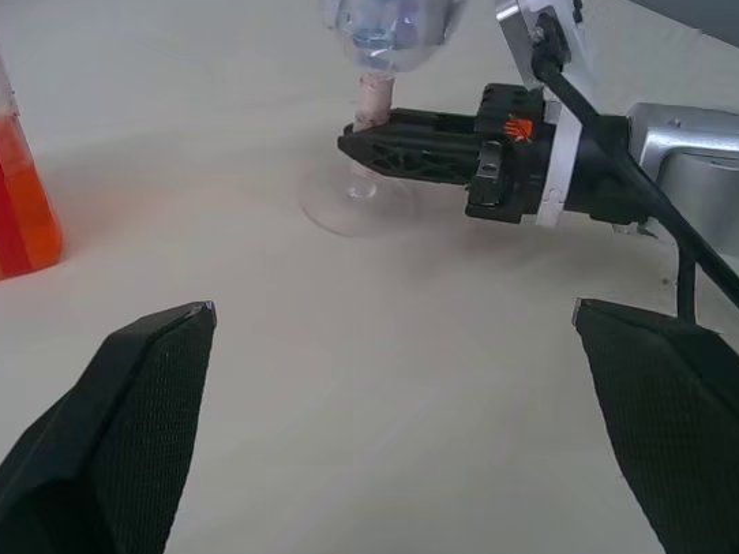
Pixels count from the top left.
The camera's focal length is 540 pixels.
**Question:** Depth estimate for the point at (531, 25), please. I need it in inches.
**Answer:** 8.3 in

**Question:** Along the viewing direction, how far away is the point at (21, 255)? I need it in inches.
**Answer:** 9.1 in

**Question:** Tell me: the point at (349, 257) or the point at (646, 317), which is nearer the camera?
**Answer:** The point at (646, 317)

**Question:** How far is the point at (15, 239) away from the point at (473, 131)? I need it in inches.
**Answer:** 8.4 in

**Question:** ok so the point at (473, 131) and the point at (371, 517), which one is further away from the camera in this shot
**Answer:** The point at (473, 131)

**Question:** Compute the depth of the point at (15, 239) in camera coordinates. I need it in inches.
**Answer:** 8.9 in

